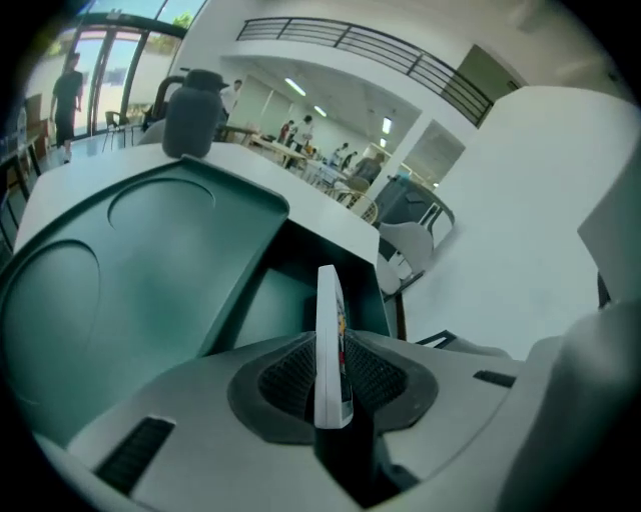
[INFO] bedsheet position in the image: Not visible
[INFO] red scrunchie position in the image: Can't see any red scrunchie
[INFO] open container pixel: [262, 301]
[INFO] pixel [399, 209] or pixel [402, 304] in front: Pixel [399, 209]
